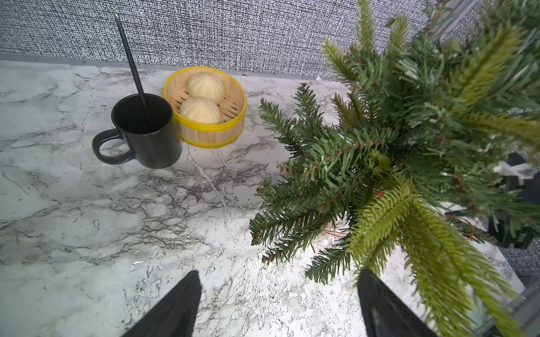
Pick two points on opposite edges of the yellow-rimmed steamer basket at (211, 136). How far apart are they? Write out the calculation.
Actual size ≈ 17.1 cm
Edges: (192, 67), (224, 145)
Size in pixels = √((224 − 192)² + (145 − 67)²) = 84 px
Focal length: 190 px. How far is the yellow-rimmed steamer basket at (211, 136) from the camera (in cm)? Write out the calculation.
Distance = focal length × actual size / size in pixels = 190 × 17.1 / 84 = 38.7 cm
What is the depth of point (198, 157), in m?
0.38
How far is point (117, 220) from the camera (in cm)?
29.8
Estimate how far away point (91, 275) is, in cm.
26.1
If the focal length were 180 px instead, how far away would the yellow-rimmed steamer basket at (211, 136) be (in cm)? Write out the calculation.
Distance = focal length × actual size / size in pixels = 180 × 17.1 / 84 = 36.6 cm
